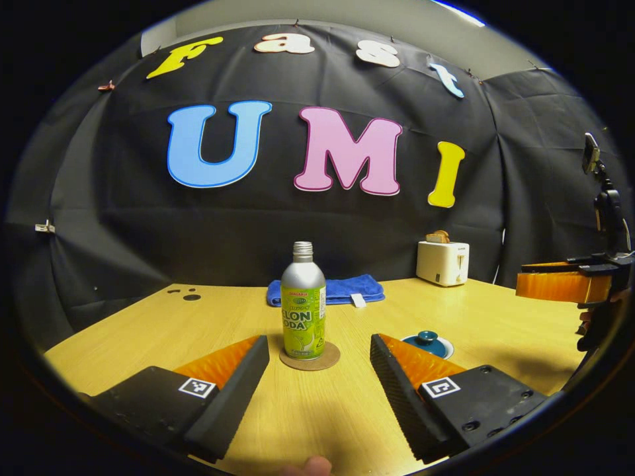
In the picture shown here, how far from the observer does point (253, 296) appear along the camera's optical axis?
0.426 metres

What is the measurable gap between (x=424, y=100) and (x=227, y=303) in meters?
0.837

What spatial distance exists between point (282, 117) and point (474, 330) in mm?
608

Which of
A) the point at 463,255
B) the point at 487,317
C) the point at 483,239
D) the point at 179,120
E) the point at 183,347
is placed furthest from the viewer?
the point at 483,239

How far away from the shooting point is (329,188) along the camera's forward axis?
472 mm

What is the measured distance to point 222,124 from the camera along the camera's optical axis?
15.45 inches

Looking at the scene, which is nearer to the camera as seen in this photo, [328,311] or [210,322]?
[210,322]

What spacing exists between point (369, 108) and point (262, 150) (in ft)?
1.003

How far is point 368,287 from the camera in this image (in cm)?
45.9

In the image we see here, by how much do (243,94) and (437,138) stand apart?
57.0 cm

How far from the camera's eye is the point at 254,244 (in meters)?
0.464

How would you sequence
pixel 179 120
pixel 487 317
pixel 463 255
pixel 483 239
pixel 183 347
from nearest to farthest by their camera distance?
pixel 183 347
pixel 487 317
pixel 179 120
pixel 463 255
pixel 483 239

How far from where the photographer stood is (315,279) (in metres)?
0.205

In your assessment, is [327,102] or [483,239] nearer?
[327,102]

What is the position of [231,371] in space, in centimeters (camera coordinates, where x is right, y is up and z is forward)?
(-4.5, -7.8, 8.3)

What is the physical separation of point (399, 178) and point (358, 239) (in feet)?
0.715

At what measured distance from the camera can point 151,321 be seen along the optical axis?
25.0cm

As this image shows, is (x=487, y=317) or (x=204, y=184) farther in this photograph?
(x=204, y=184)

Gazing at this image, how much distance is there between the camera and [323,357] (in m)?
0.215

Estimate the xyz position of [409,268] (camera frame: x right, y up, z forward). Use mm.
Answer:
(273, -101, 593)

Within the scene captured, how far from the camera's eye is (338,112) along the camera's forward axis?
0.431 m

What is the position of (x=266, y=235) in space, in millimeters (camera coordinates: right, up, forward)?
(-112, 8, 465)

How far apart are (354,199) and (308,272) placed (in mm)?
340
